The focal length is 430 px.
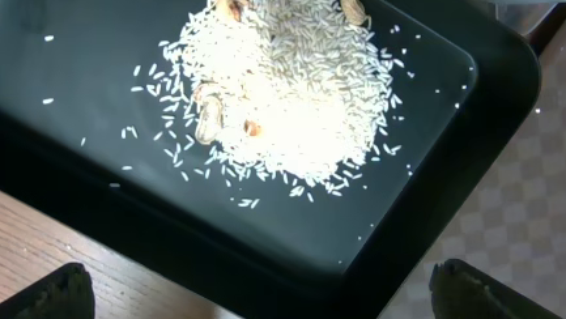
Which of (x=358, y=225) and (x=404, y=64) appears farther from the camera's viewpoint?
(x=358, y=225)

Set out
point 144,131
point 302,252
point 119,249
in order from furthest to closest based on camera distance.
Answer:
point 302,252 > point 144,131 > point 119,249

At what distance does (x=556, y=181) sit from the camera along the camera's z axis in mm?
249

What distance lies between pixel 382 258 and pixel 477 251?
0.061 m

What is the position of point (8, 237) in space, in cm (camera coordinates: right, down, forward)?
(-16.8, 4.8, 25.1)

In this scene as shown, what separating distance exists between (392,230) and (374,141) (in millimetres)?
52

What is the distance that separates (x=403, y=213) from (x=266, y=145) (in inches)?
3.43

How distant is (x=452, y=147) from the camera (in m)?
0.234

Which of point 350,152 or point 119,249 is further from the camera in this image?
point 350,152

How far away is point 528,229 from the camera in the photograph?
0.257 m

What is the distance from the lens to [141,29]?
21.9 centimetres

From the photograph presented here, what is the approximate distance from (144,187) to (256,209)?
6.7 centimetres

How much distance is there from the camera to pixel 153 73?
226 millimetres

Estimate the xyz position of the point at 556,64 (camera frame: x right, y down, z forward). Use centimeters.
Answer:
(14.6, -5.1, 23.1)

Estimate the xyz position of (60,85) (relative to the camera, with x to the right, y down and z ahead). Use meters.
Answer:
(-0.124, -0.041, 0.226)

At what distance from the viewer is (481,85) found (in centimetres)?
23.0

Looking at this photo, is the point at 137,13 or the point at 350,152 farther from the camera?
the point at 350,152

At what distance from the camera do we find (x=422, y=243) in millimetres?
224

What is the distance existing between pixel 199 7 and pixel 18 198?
0.132m

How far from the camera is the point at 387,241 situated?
24.8 centimetres

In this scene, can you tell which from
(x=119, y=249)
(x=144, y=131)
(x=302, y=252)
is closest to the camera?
(x=119, y=249)

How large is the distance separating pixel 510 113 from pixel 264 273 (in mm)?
160

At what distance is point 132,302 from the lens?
266 millimetres
